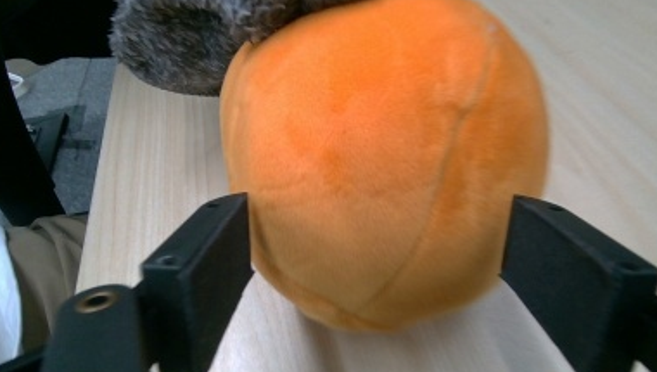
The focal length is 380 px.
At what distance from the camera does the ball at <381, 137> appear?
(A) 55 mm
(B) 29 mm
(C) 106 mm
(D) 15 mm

(C) 106 mm

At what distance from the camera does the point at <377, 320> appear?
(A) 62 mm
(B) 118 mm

(B) 118 mm

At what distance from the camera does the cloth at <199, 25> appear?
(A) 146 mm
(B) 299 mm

(A) 146 mm

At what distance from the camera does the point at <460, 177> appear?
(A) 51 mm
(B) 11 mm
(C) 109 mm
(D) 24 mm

(C) 109 mm

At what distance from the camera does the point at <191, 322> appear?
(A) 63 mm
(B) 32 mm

(A) 63 mm

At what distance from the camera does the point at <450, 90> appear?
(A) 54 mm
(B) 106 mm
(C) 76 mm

(B) 106 mm

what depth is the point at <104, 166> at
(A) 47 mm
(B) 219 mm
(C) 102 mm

(B) 219 mm

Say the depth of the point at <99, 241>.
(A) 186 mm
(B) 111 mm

(A) 186 mm

